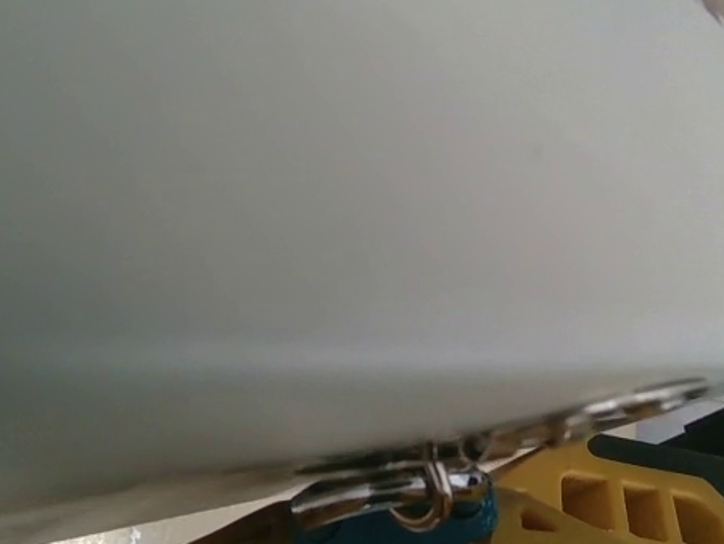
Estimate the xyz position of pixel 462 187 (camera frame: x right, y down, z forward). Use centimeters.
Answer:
(1.0, -0.8, 6.2)

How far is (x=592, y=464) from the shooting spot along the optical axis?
11.7cm

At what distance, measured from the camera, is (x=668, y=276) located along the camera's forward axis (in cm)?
7.8

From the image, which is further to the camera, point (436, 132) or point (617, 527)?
point (617, 527)

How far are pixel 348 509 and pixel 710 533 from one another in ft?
0.286

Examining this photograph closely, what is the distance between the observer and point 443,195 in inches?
2.38

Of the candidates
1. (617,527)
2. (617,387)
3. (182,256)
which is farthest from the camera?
(617,527)

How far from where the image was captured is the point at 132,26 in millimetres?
49

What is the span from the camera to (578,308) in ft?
0.217

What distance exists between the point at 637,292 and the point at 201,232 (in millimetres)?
52

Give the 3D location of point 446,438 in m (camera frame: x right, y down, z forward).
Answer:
(0.009, 0.018, 0.068)

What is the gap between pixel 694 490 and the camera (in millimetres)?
119

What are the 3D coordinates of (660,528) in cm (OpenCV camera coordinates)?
(5.6, 4.8, 11.3)

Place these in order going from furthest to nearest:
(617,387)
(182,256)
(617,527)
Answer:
(617,527), (617,387), (182,256)

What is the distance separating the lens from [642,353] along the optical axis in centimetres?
7.1

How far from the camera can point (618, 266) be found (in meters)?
0.073

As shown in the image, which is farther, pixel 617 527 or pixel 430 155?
pixel 617 527

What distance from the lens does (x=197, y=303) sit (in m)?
0.045

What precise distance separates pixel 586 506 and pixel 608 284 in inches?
2.48

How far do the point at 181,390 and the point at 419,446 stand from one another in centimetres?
3.1

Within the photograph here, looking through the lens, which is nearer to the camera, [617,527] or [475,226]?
[475,226]
